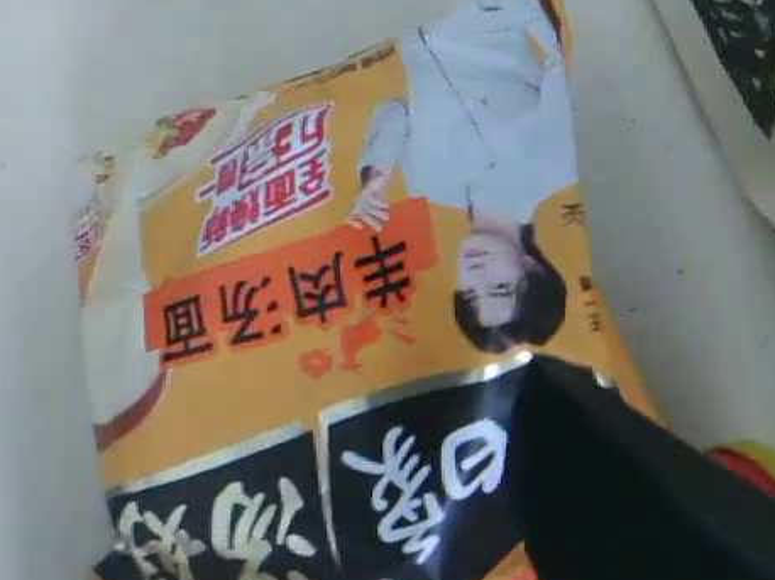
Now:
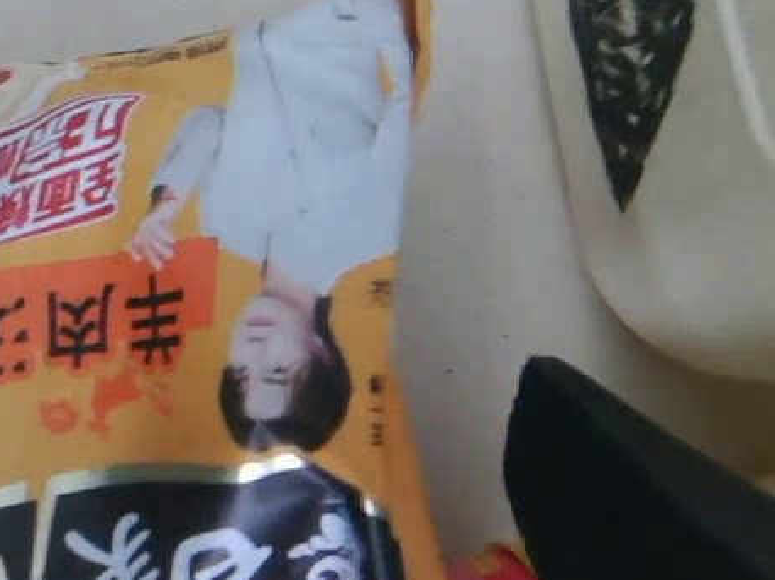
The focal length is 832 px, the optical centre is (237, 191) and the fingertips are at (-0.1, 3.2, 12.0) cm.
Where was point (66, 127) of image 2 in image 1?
[276, 139]
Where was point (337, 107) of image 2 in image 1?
[501, 79]
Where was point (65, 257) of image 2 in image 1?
[297, 238]
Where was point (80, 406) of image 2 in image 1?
[332, 351]
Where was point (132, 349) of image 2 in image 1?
[368, 298]
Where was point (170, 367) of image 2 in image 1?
[405, 305]
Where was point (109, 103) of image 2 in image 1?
[307, 114]
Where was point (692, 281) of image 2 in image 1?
out of view
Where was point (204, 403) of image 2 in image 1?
[441, 326]
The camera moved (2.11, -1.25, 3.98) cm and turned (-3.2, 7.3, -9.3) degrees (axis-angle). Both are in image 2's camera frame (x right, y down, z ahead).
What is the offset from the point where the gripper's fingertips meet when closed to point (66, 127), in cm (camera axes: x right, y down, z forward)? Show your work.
Same point in image 1: (276, 139)
Lens distortion: small
With the camera's turn undone = (276, 139) rotated by (3.2, -7.3, 9.3) degrees = (182, 91)
Parallax in x = 182 - 66 = 116 px
Pixels from centre = 182 - 237 = -55 px
Depth = (focal length * move right - pixels from centre * move ahead) / parallax = (832 * 2.11 - (-55) * 3.98) / 116 = (1755.52 - (-218.9)) / 116 = 1974.42 / 116 = 17.0 cm
Right of the camera = (x - centre x) * depth / focal length = (66 - 237) * 17.0 / 832 = -3.5 cm
Down from the camera = (y - centre y) * depth / focal length = (127 - 191) * 17.0 / 832 = -1.3 cm
From the fingertips = (right, down, depth) - fingertips = (-3.5, -1.3, 17.0) - (-0.1, 3.2, 12.0) = (-3.4, -4.5, 5.0) cm
Between the fingers? no
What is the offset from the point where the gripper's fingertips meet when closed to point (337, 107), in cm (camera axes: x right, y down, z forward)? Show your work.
Same point in image 1: (501, 79)
Lens distortion: small
With the camera's turn undone = (501, 79) rotated by (3.2, -7.3, 9.3) degrees = (408, 71)
Parallax in x = 408 - 337 = 71 px
Pixels from centre = 408 - 237 = 171 px
Depth = (focal length * move right - pixels from centre * move ahead) / parallax = (832 * 2.11 - 171 * 3.98) / 71 = (1755.52 - 680.58) / 71 = 1074.94 / 71 = 15.1 cm
Right of the camera = (x - centre x) * depth / focal length = (337 - 237) * 15.1 / 832 = 1.8 cm
Down from the camera = (y - centre y) * depth / focal length = (107 - 191) * 15.1 / 832 = -1.5 cm
From the fingertips = (right, down, depth) - fingertips = (1.8, -1.5, 15.1) - (-0.1, 3.2, 12.0) = (1.9, -4.7, 3.1) cm
Between the fingers? no
